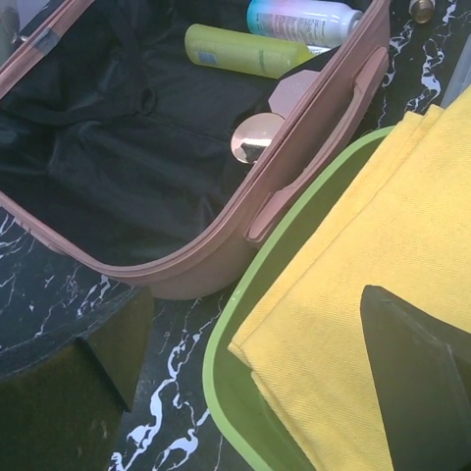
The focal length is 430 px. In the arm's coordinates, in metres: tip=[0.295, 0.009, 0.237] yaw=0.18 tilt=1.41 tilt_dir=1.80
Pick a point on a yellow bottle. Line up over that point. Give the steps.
Yellow bottle: pixel (244, 53)
Spot straight below the gripper: (315, 365)
Gap right in the picture: about -0.060 m
Gap up in the picture: about 0.358 m
Picture right, in the arm's axes = (cos(yaw), sin(yaw)) = (cos(0.18), sin(0.18)) = (0.984, 0.179)
Picture up, in the arm's axes = (-sin(yaw), cos(yaw)) = (-0.179, 0.984)
Move = gap right * picture right + gap up * picture up = -0.060 * (0.984, 0.179) + 0.358 * (-0.179, 0.984) = (-0.123, 0.342) m
New position = tip + move = (0.295, 0.009) + (-0.123, 0.342) = (0.172, 0.351) m
Distance to move = sqrt((-0.123)^2 + 0.342^2) = 0.363 m
Lined up already (within 0.02 m)? 0.363 >= 0.02, so no
